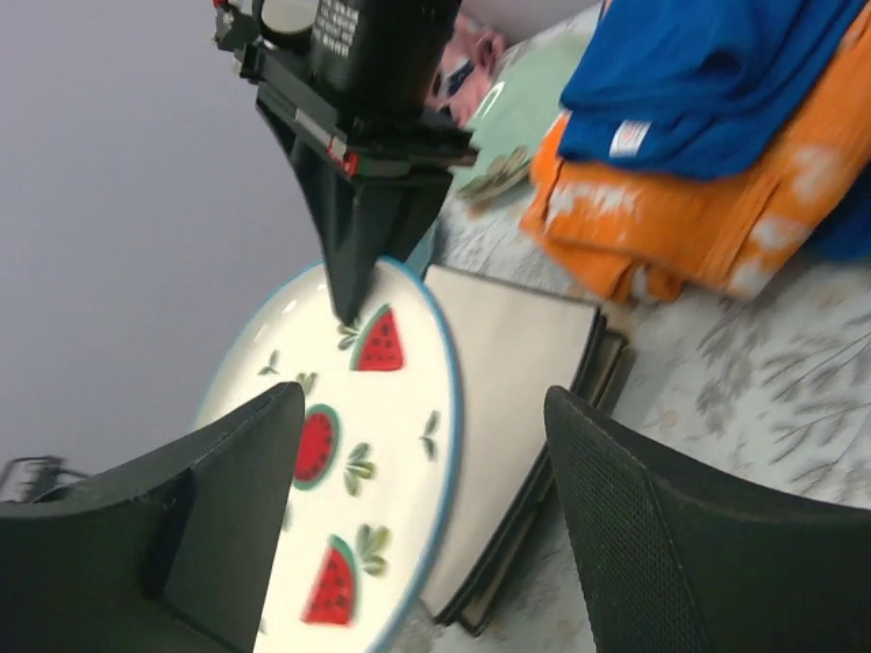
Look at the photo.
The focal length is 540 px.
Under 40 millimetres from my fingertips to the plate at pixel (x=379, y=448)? No.
